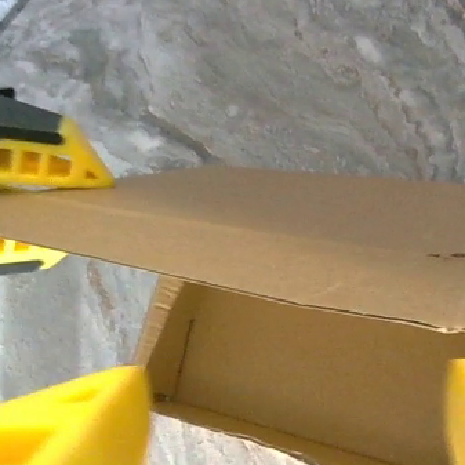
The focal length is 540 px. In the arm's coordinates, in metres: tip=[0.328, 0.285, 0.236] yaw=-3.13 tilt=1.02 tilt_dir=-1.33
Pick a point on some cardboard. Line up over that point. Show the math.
Cardboard: at (366, 301)
Spot straight below the gripper: (456, 462)
Offset right in the image ≈ 0.005 m (measured parallel to the ground, though from here the point appears left of the landing spot)
Offset up in the image ≈ 0.026 m
Image right, in the arm's axes = (cos(yaw), sin(yaw)) = (cos(-3.13), sin(-3.13)) = (-1.000, -0.012)
Image up, in the arm's axes = (-sin(yaw), cos(yaw)) = (0.012, -1.000)
Move = offset right * image right + offset up * image up = 0.005 * (-1.000, -0.012) + 0.026 * (0.012, -1.000) = (-0.005, -0.026) m
New position = tip + move = (0.328, 0.285) + (-0.005, -0.026) = (0.323, 0.259) m
Distance to move = sqrt((-0.005)^2 + (-0.026)^2) = 0.026 m
Lined up to begin with (within 0.02 m)? 0.026 >= 0.02, so no
